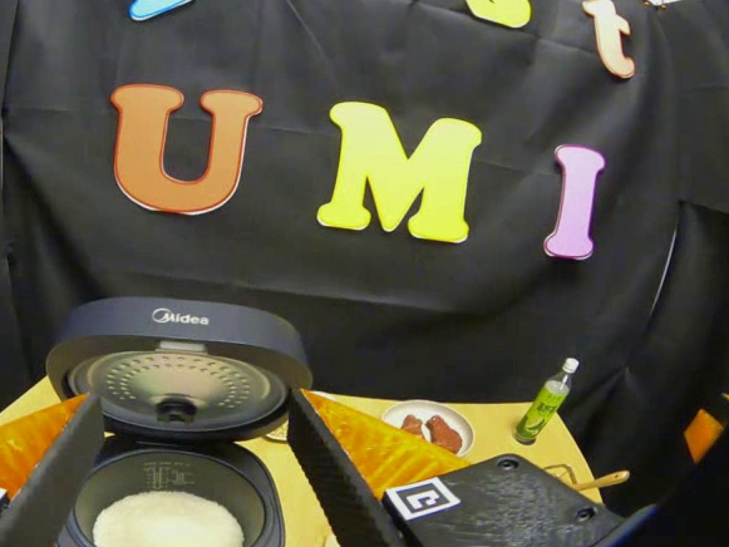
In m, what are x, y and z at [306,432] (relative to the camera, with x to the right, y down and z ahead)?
(-0.016, 0.065, 0.134)

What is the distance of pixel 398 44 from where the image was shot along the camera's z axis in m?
0.712

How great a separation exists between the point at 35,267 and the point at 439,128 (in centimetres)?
96.5

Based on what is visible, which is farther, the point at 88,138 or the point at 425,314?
the point at 425,314

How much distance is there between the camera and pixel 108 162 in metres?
0.646

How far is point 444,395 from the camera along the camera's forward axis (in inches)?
38.22

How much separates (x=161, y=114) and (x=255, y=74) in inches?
8.36

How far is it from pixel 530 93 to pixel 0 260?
51.29 inches

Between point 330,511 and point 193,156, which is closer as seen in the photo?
point 330,511

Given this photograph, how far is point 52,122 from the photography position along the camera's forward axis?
0.580 metres

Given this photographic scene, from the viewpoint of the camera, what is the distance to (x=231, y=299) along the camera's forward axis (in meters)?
0.783

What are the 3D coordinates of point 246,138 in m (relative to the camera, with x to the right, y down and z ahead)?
(-0.216, -0.296, 0.705)

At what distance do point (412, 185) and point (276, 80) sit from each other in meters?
0.362

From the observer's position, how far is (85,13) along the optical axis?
52.7 centimetres

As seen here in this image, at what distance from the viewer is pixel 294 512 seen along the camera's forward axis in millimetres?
462

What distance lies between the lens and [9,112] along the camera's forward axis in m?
0.535
